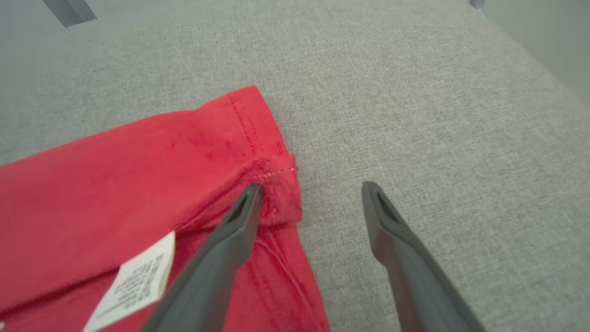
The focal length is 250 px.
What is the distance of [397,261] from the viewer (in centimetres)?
7.0

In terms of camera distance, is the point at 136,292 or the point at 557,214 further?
the point at 557,214

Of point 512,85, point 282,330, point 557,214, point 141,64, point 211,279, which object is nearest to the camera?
point 211,279

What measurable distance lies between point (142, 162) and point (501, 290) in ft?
0.609

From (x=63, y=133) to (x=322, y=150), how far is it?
0.168 m

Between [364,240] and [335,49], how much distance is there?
14.6 centimetres

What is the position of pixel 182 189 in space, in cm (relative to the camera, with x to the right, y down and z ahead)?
(-5.6, 1.2, 12.7)

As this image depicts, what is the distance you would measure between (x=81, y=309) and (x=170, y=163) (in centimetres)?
7.4

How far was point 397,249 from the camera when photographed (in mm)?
73

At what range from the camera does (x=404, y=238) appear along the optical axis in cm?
7.5

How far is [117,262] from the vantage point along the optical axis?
0.351 feet

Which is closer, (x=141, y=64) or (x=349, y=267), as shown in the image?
(x=349, y=267)

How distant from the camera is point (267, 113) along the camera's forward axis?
0.144 m

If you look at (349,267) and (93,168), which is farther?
(93,168)

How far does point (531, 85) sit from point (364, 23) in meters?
0.135

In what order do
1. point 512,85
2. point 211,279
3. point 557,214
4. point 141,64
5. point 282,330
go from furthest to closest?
1. point 141,64
2. point 512,85
3. point 557,214
4. point 282,330
5. point 211,279

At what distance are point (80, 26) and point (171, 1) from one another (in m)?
0.090

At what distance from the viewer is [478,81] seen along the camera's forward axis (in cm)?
17.0

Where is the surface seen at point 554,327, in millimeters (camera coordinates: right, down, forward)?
(111, 69, 96)

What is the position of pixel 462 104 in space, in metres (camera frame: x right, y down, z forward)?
(0.109, -0.040, 0.158)

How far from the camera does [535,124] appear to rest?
0.149 meters

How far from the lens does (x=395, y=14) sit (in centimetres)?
21.9

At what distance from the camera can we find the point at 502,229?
11.7 centimetres
